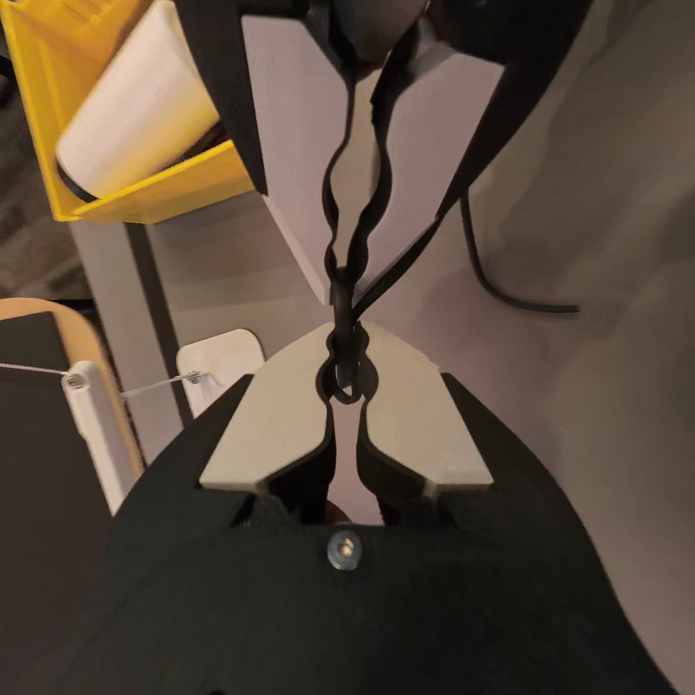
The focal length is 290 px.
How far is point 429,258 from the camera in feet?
0.879

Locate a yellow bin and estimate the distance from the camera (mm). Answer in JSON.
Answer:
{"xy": [45, 113], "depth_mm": 318}

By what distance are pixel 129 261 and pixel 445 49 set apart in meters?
0.527

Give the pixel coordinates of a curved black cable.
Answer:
[484, 280]

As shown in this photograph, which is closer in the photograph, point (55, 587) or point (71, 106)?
point (55, 587)

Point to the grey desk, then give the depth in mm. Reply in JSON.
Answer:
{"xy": [564, 376], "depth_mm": 241}

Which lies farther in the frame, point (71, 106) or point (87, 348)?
point (71, 106)

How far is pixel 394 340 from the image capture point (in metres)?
0.110

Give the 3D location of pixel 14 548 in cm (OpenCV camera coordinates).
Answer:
(-25.7, 15.6, 22.5)

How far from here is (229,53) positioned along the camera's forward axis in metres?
0.069

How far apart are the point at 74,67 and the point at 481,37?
509 millimetres

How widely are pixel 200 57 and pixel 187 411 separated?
0.481m

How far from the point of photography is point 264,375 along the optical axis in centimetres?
9.4

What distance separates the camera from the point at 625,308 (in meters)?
0.216

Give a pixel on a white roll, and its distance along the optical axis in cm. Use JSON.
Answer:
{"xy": [139, 113], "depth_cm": 25.4}

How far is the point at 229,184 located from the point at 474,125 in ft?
0.944

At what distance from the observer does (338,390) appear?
138 mm

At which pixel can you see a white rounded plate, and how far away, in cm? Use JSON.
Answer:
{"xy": [222, 353], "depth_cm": 40.0}

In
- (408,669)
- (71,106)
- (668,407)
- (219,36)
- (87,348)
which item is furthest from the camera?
(71,106)

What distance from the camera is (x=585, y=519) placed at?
254mm

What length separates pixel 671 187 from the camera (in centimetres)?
19.5

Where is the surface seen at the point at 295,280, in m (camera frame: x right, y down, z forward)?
(-0.059, -0.076, 0.332)
